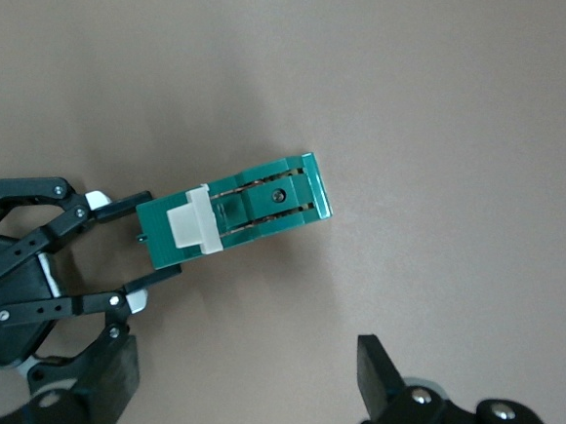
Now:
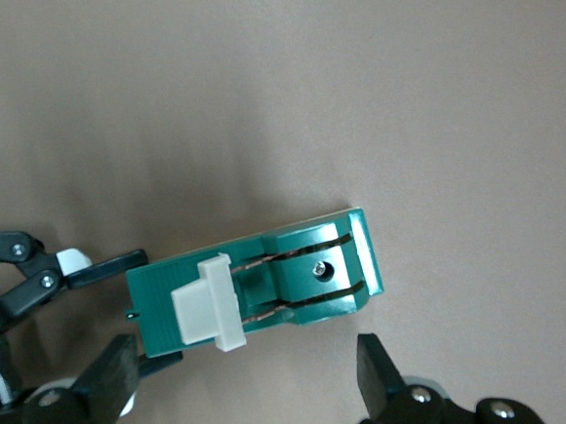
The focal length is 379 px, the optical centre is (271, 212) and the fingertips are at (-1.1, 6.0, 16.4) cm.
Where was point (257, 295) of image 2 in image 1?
[233, 219]
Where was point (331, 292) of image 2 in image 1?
[284, 211]
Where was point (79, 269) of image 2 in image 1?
[102, 205]
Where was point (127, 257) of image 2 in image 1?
[137, 196]
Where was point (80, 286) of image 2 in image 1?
[103, 218]
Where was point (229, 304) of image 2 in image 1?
[209, 220]
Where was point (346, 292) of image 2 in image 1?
[296, 210]
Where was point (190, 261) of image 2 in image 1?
[183, 195]
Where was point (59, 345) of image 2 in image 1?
[90, 270]
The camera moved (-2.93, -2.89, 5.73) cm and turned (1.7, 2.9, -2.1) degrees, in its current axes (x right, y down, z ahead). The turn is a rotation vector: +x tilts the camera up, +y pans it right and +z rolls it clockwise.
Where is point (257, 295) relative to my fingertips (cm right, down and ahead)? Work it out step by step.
Match in image 1: (233, 219)
Lens distortion: small
Corrected for the turn = (233, 219) rotated by (-1.7, -2.9, 2.1) degrees = (213, 229)
Parallax in y = 229 - 295 = -66 px
Pixels from centre = 229 - 212 = 17 px
Depth = (focal length * move down - pixels from centre * move ahead) / parallax = (379 * (-2.89) - 17 * 5.73) / (-66) = (-1095.31 - 97.41) / (-66) = -1192.72 / (-66) = 18.1 cm
Right of the camera = (x - centre x) * depth / focal length = (257 - 271) * 18.1 / 379 = -0.7 cm
Down from the camera = (y - centre y) * depth / focal length = (295 - 212) * 18.1 / 379 = 4.0 cm
Offset = (right, down, depth) - fingertips = (-0.7, 4.0, 18.1) - (-1.1, 6.0, 16.4) = (0.4, -2.0, 1.7) cm
Would closing now pinch that exact spot? no
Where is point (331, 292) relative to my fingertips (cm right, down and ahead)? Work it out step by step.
Match in image 1: (284, 211)
Lens distortion: small
Corrected for the turn = (284, 211) rotated by (-1.7, -2.9, 2.1) degrees = (265, 222)
Parallax in y = 222 - 292 = -70 px
Pixels from centre = 222 - 212 = 10 px
Depth = (focal length * move down - pixels from centre * move ahead) / parallax = (379 * (-2.89) - 10 * 5.73) / (-70) = (-1095.31 - 57.3) / (-70) = -1152.61 / (-70) = 16.5 cm
Right of the camera = (x - centre x) * depth / focal length = (331 - 271) * 16.5 / 379 = 2.6 cm
Down from the camera = (y - centre y) * depth / focal length = (292 - 212) * 16.5 / 379 = 3.5 cm
Offset = (right, down, depth) - fingertips = (2.6, 3.5, 16.5) - (-1.1, 6.0, 16.4) = (3.7, -2.5, 0.1) cm
Would closing now pinch that exact spot? no
